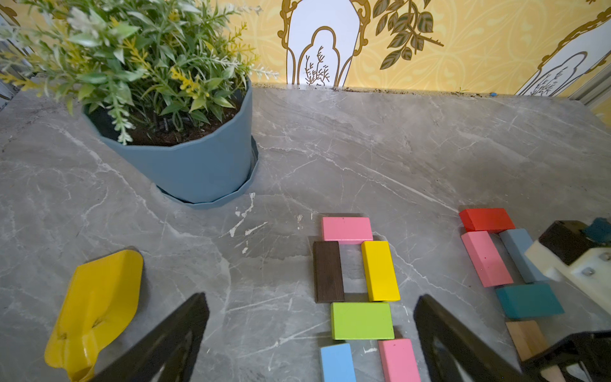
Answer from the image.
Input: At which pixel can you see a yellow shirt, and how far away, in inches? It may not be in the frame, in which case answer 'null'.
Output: null
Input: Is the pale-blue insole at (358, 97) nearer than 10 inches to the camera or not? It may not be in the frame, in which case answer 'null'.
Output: null
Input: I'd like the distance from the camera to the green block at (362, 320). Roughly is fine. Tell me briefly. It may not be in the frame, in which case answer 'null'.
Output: The distance from the camera to the green block at (362, 320) is 8 inches.
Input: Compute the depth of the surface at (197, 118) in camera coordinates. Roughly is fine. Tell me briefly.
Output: Seen from the camera, the surface at (197, 118) lies at a depth of 7 inches.
